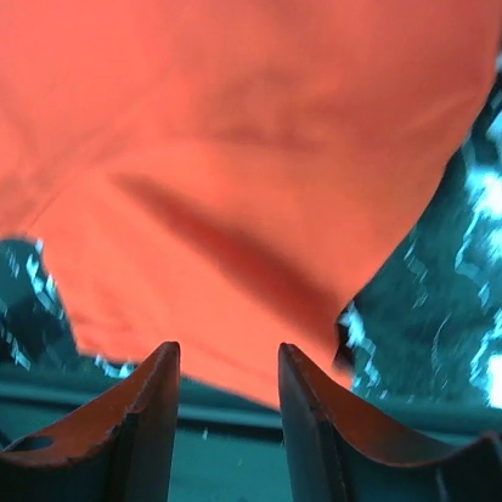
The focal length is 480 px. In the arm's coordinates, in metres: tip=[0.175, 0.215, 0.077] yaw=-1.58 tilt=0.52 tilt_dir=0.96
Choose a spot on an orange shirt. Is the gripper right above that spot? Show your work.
Orange shirt: pixel (216, 161)
Going straight down, the gripper lands at: (294, 262)
Gap right in the image ≈ -0.034 m
Gap up in the image ≈ 0.039 m
Image right, in the arm's axes = (cos(yaw), sin(yaw)) = (cos(-1.58), sin(-1.58)) = (-0.009, -1.000)
Image up, in the arm's axes = (-sin(yaw), cos(yaw)) = (1.000, -0.009)
Move = gap right × image right + gap up × image up = -0.034 × (-0.009, -1.000) + 0.039 × (1.000, -0.009) = (0.039, 0.034) m
Target = tip + move = (0.175, 0.215) + (0.039, 0.034) = (0.214, 0.249) m
Distance to move = √(0.039² + 0.034²) = 0.052 m
Lined up (within 0.02 m)? 0.052 ≥ 0.02, so no
